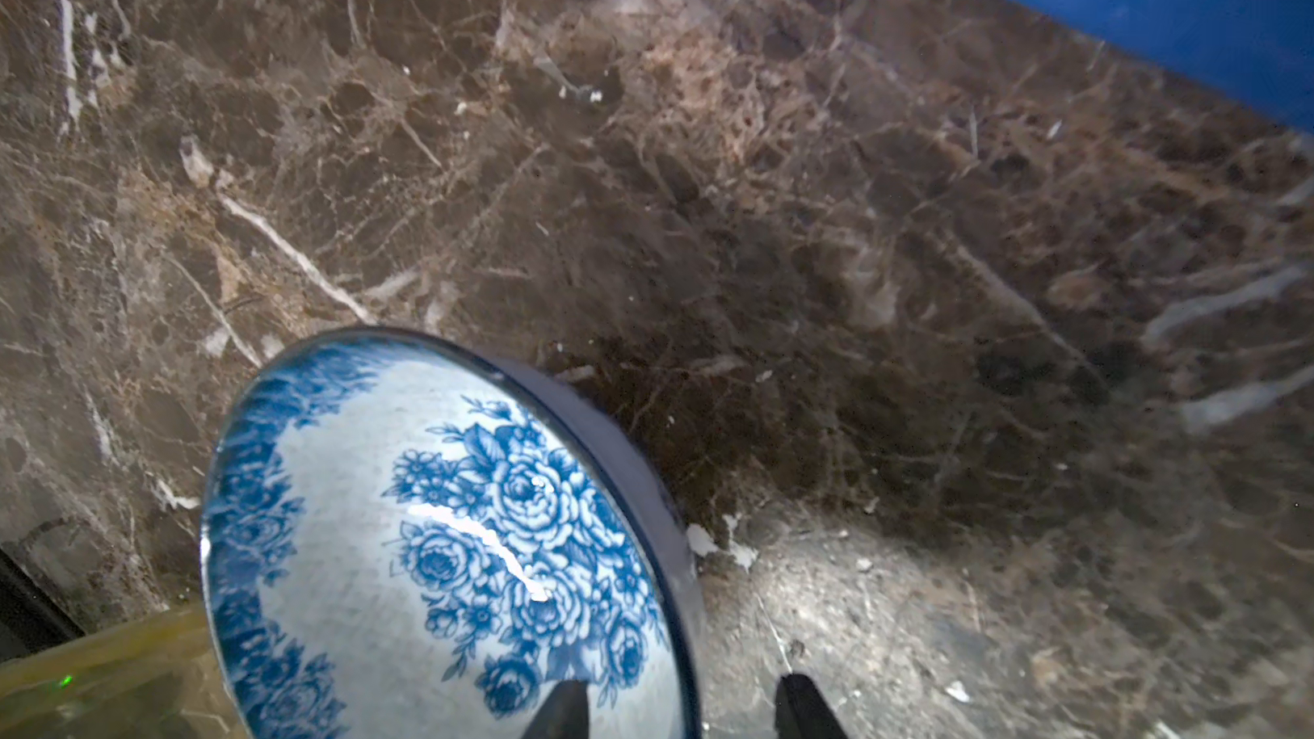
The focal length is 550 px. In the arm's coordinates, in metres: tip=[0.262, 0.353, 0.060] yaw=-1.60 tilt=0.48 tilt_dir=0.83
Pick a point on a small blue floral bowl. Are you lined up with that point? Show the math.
Small blue floral bowl: at (427, 556)
Where the gripper would land: (745, 579)
Gap right in the picture ≈ -0.083 m
Gap up in the picture ≈ 0.002 m
Picture right, in the arm's axes = (cos(yaw), sin(yaw)) = (cos(-1.60), sin(-1.60)) = (-0.029, -1.000)
Picture up, in the arm's axes = (-sin(yaw), cos(yaw)) = (1.000, -0.029)
Move = gap right × picture right + gap up × picture up = -0.083 × (-0.029, -1.000) + 0.002 × (1.000, -0.029) = (0.004, 0.083) m
New position = tip + move = (0.262, 0.353) + (0.004, 0.083) = (0.266, 0.436) m
Distance to move = √(0.004² + 0.083²) = 0.083 m
Lined up (within 0.02 m)? 0.083 ≥ 0.02, so no
